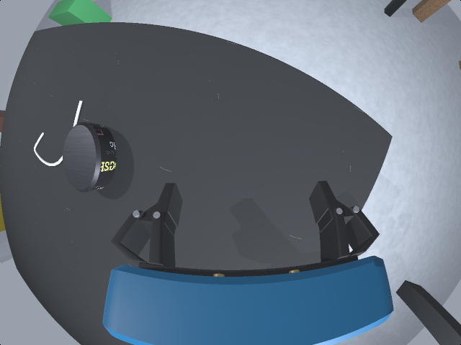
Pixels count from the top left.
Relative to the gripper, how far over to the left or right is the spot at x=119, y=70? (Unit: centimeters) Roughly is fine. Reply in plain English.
The TCP must translate sideways to align with the spot at x=119, y=70, by 16 centimeters left.
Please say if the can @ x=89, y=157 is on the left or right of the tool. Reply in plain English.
Relative to the end effector, the can @ x=89, y=157 falls on the left.
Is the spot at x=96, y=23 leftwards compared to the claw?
Yes
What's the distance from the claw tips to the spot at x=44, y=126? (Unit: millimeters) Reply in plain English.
Right now, the spot at x=44, y=126 is 397 millimeters from the gripper tips.
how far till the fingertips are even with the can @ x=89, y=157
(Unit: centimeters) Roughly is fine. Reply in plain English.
In the pointing direction, the distance still to close between the jaws and the can @ x=89, y=157 is 4 centimeters.
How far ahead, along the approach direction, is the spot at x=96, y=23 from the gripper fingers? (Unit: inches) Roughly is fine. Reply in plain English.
In the pointing direction, the distance still to close between the jaws and the spot at x=96, y=23 is 9 inches.
